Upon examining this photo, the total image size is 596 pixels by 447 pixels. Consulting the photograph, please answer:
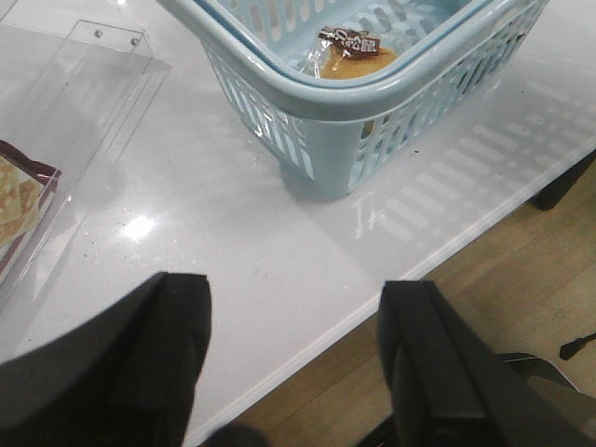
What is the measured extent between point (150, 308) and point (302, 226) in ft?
1.005

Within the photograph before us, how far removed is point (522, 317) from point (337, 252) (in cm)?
90.0

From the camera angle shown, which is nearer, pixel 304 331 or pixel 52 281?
pixel 304 331

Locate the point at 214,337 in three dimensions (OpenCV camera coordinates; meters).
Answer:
(-0.067, 0.107, 0.364)

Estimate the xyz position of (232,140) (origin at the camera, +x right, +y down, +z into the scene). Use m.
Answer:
(-0.065, -0.061, 0.448)

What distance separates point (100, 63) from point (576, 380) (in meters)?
1.135

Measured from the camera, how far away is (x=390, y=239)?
0.392m

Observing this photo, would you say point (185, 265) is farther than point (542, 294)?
No

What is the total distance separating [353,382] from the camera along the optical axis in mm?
1091

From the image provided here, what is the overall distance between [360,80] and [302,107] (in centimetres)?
3.3

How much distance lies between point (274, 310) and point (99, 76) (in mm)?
320

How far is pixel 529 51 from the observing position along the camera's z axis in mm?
472

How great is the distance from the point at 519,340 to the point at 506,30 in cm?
92.6

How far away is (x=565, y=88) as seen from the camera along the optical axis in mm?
449

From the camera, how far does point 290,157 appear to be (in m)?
0.397

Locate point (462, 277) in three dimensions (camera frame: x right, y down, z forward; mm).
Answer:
(411, 187, 1153)

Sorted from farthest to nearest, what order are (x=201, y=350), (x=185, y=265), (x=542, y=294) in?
(x=542, y=294) → (x=185, y=265) → (x=201, y=350)

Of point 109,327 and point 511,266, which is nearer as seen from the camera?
point 109,327

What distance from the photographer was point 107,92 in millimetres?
484

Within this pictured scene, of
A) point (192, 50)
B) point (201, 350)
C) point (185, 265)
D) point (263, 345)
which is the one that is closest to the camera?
point (201, 350)

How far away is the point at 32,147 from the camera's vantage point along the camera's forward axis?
1.500ft

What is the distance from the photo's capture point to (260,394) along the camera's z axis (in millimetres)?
345

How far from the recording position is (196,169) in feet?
1.429
